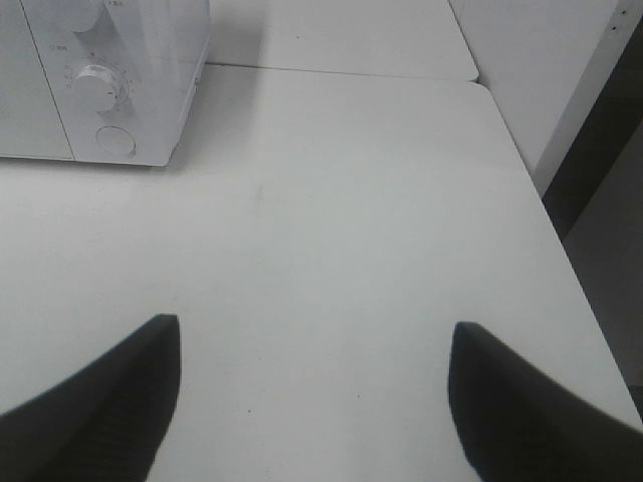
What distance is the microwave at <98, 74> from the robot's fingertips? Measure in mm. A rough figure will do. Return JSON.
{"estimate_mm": 397}
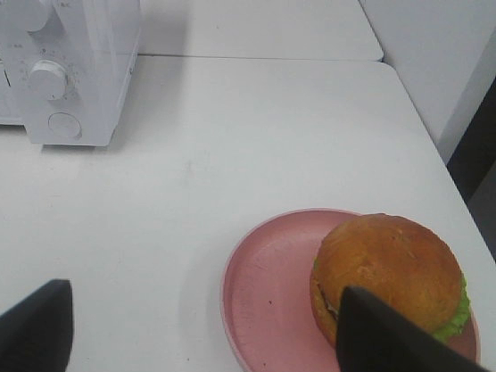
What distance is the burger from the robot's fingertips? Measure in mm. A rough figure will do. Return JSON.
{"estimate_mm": 225}
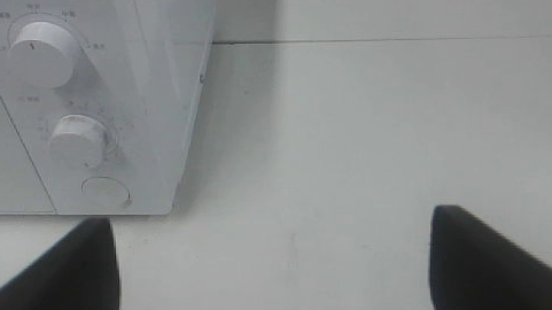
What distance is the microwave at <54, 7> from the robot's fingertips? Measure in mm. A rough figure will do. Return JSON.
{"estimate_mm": 250}
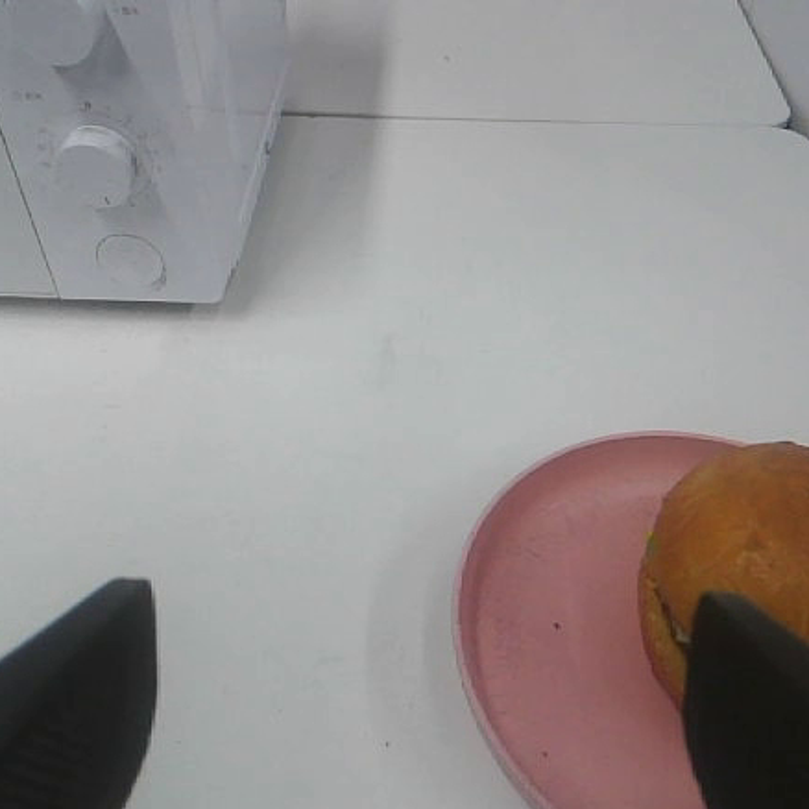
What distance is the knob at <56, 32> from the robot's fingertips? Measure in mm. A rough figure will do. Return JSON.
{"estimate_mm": 375}
